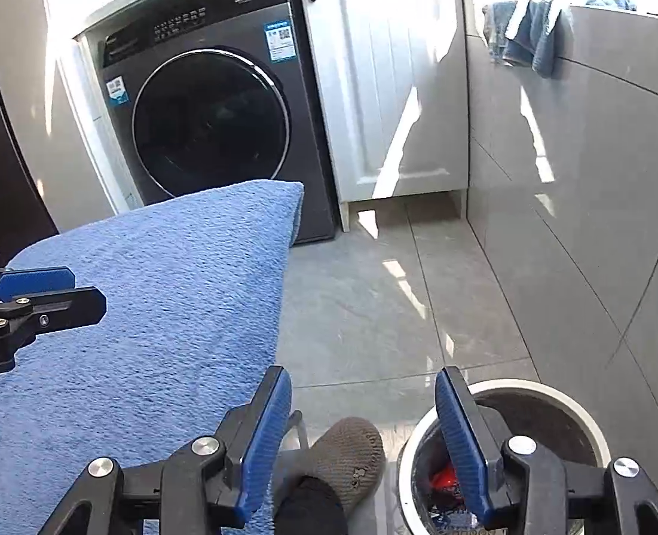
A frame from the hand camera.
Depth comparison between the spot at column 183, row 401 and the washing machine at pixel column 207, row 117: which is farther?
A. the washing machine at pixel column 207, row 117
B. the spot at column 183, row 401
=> A
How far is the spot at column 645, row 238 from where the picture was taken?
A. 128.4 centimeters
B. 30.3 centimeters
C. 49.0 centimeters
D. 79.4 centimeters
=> B
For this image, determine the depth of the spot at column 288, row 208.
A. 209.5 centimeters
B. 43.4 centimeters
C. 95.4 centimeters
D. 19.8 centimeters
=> B
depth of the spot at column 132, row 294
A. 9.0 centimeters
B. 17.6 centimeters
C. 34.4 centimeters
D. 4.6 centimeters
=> C
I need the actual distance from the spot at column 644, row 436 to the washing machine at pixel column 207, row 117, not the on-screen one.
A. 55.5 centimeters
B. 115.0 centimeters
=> B
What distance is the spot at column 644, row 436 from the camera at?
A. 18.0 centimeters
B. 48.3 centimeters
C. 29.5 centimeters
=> C
